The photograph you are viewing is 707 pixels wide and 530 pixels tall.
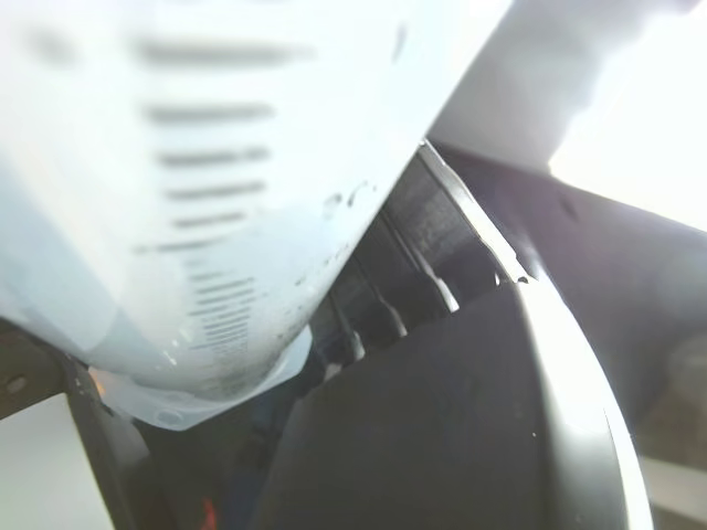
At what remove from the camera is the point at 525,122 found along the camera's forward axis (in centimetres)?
44.6

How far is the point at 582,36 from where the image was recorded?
1.132 ft

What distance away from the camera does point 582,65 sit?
36.4 centimetres

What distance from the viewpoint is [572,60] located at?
1.197ft

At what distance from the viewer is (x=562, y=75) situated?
38.2 centimetres

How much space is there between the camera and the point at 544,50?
37.4cm

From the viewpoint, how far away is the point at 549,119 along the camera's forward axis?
0.426 meters
